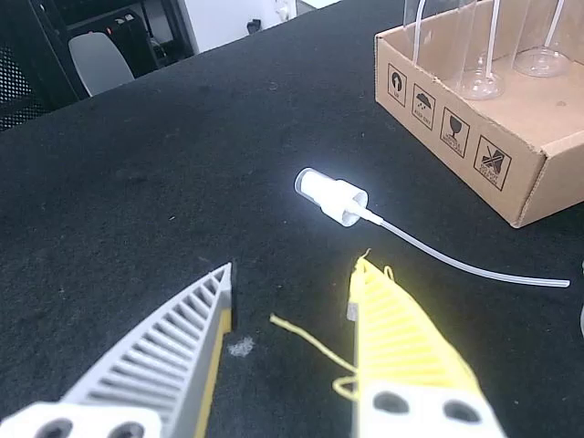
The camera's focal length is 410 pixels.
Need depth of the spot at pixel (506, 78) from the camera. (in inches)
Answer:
That's 12.2 inches.
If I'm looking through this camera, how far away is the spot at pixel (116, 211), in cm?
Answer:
27.2 centimetres, roughly.
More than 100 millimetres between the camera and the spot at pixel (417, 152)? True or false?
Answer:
True.
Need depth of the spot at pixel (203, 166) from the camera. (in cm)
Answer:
That's 28.9 centimetres.
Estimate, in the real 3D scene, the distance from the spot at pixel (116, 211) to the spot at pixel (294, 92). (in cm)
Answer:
Close to 16.5 centimetres.
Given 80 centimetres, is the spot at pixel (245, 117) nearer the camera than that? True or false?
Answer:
True.
